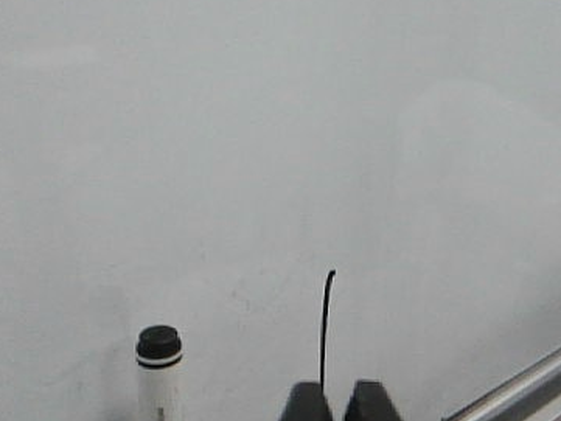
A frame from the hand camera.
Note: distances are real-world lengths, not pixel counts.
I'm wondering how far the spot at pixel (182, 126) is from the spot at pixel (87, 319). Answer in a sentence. The spot at pixel (87, 319) and the spot at pixel (182, 126) are 72 mm apart.
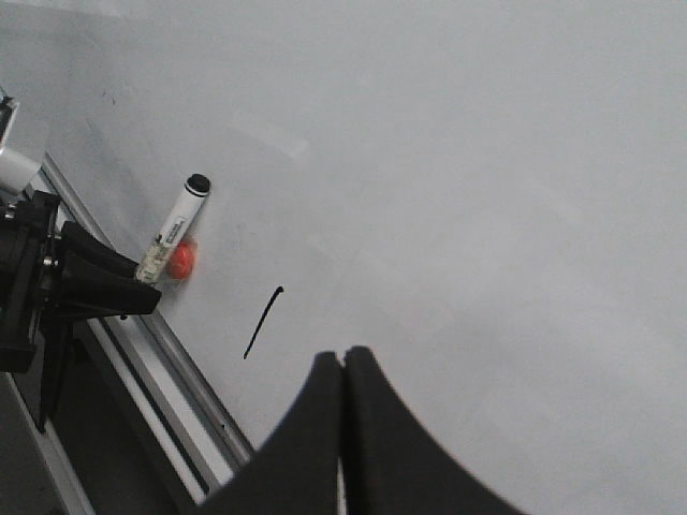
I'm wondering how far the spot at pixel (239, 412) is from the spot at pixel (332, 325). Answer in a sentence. The spot at pixel (332, 325) and the spot at pixel (239, 412) are 124 mm apart.
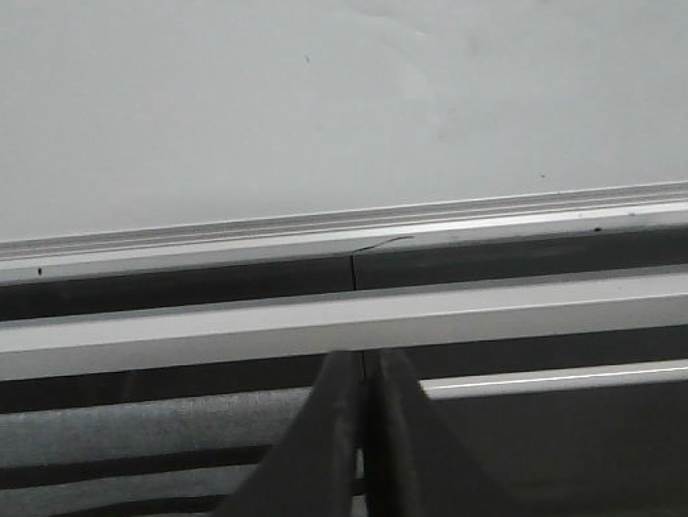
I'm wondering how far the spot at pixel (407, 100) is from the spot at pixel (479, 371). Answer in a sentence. The spot at pixel (479, 371) and the spot at pixel (407, 100) are 158 mm apart.
